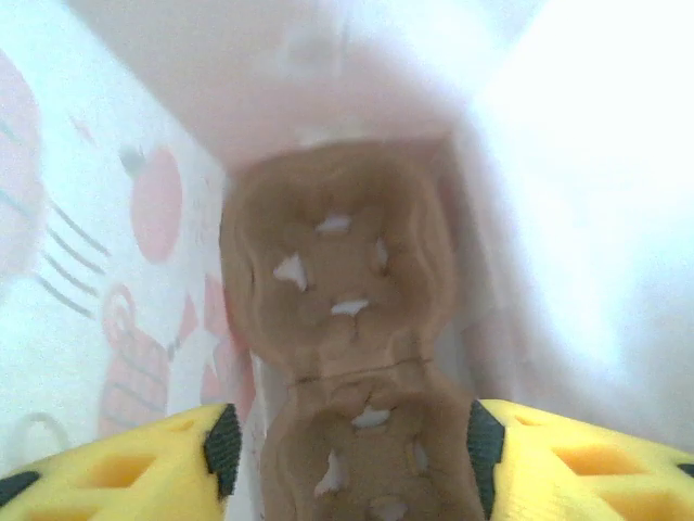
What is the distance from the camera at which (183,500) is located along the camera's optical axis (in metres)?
0.07

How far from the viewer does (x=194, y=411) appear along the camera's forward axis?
8.5 cm

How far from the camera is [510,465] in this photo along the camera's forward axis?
76mm

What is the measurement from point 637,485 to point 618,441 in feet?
0.04

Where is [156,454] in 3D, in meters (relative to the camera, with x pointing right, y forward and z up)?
(-0.031, 0.068, -0.031)

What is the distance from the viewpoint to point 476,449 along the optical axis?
0.10m

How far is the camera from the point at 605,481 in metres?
0.06

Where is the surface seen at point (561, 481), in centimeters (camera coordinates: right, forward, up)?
(3.0, 6.0, -3.2)

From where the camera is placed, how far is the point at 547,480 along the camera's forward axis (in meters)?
0.06

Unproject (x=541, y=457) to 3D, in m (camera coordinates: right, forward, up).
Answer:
(0.030, 0.066, -0.031)

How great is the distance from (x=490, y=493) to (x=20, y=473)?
84 mm

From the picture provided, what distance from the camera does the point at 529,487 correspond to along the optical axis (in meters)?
0.07

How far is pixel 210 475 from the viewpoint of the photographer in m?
0.08

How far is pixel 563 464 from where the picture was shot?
63 mm
